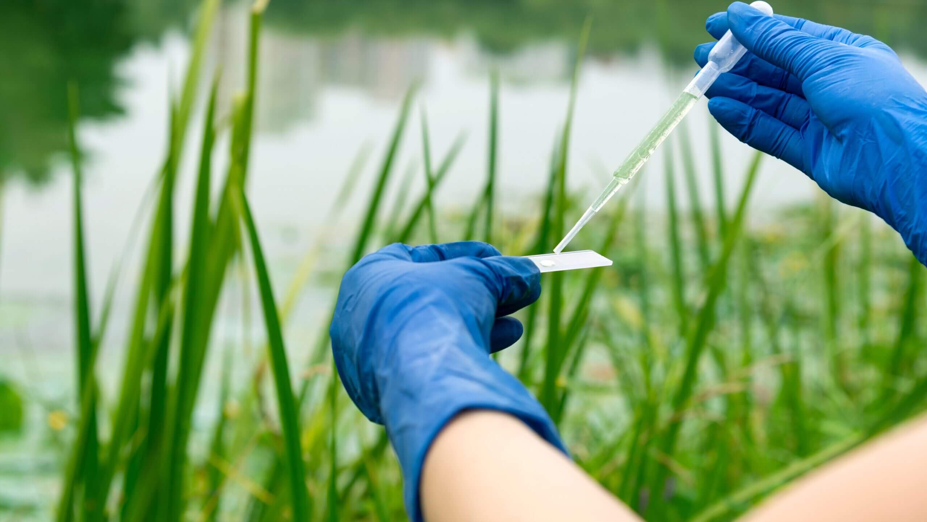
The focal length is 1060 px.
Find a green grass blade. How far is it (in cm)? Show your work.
Pixel: (559, 231)
Endpoints: (548, 409), (587, 17)
Size in the image = √((587 − 548)² + (409 − 17)²) = 394 px
Actual size ≈ 40.0 cm
Distance from the camera = focal length × actual size / size in the image = 1060 × 40.0 / 394 = 107.6 cm
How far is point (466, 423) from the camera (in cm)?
69.9
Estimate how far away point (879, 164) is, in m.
0.975
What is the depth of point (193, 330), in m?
1.046
